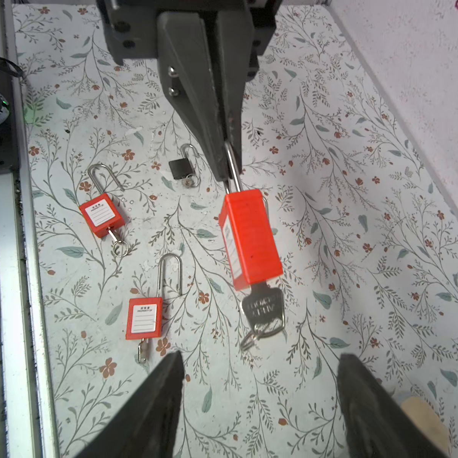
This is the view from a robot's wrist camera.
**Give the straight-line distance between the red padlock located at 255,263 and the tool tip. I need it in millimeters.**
45 millimeters.

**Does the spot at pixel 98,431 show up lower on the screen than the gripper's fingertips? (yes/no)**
Yes.

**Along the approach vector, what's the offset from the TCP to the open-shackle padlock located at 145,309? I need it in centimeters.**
18.1 centimeters.

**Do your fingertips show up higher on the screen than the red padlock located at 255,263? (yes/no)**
No.

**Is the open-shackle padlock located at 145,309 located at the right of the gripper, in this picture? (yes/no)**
No.

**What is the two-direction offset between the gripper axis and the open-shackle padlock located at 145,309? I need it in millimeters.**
142 millimeters left / 149 millimeters down.

